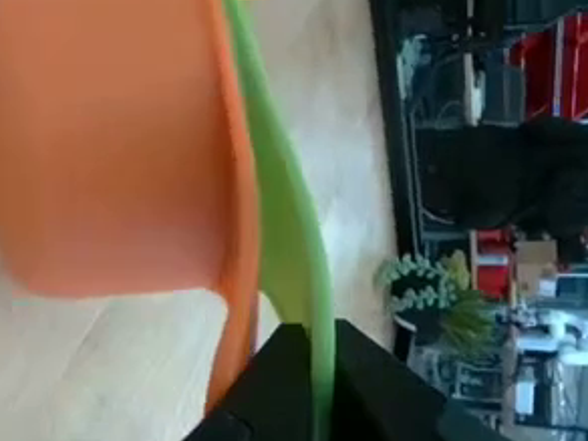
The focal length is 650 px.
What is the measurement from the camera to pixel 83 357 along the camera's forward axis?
219 millimetres

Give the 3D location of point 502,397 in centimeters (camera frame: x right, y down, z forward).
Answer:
(125.1, 107.4, 402.3)

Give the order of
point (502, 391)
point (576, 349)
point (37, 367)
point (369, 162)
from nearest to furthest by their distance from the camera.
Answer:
1. point (37, 367)
2. point (369, 162)
3. point (576, 349)
4. point (502, 391)

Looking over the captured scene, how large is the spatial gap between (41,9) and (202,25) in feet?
0.116

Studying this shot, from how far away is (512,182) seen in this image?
302.9 centimetres

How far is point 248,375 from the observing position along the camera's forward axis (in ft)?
0.269

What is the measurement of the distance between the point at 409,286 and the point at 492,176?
2.473 meters

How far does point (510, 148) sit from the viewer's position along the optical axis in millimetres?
3044

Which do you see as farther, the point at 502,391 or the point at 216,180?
the point at 502,391

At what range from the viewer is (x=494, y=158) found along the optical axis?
120.77 inches

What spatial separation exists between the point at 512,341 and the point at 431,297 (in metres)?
3.233

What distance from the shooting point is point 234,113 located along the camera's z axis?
0.119m

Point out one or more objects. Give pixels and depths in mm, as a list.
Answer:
- stacked green handle (288, 292): 110 mm

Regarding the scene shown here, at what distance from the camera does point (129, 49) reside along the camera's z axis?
12.7 cm

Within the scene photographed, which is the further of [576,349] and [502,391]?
[502,391]

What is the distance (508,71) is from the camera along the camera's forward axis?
4157 millimetres

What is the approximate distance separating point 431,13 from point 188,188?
0.578m

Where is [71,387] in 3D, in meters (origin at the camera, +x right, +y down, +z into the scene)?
(-0.075, 0.056, 0.212)
